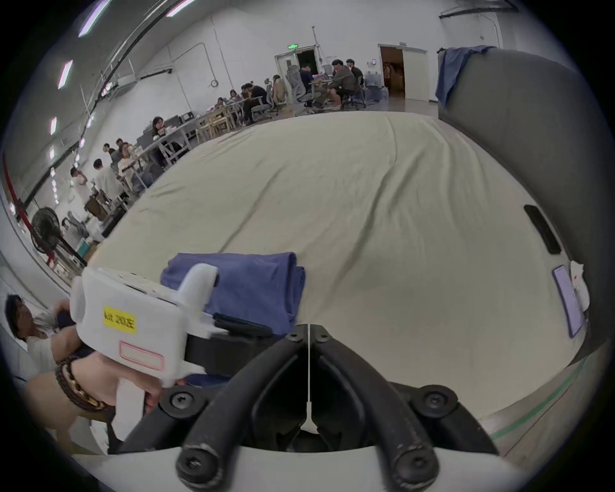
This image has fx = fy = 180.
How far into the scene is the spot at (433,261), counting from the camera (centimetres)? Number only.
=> 24
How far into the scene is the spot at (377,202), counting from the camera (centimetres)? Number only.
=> 35
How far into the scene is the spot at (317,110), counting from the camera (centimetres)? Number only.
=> 331
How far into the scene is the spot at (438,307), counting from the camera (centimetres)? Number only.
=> 20
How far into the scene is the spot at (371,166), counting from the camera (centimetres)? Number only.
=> 45
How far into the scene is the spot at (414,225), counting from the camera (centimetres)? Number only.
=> 29
